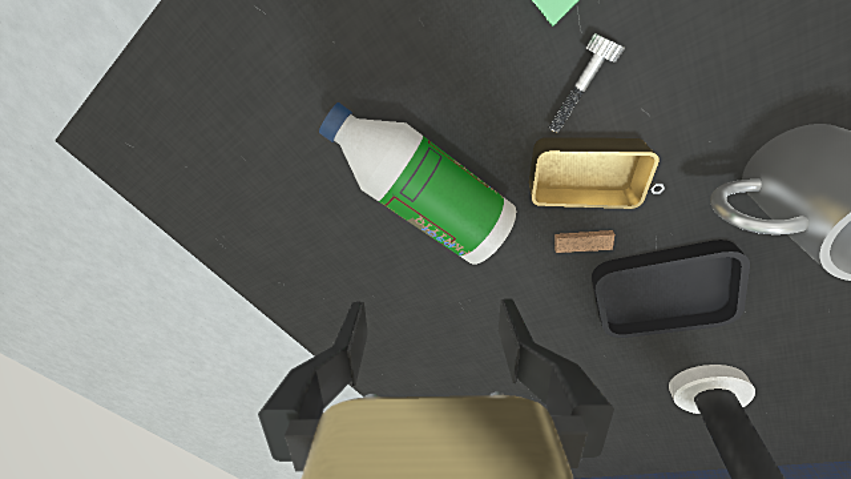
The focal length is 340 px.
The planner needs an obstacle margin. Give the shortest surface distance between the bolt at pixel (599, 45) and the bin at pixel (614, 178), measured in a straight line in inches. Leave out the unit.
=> 0.4
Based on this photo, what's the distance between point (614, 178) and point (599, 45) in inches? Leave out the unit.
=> 4.7
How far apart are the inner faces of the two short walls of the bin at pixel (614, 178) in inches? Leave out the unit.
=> 3.4
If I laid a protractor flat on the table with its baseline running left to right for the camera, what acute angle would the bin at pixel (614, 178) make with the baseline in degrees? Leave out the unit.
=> 3
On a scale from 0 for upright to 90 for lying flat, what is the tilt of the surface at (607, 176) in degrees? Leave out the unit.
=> 90
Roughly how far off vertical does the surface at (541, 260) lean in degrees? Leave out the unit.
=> 90
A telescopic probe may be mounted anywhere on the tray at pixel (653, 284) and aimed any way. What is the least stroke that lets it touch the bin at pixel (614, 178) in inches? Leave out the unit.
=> 3.2
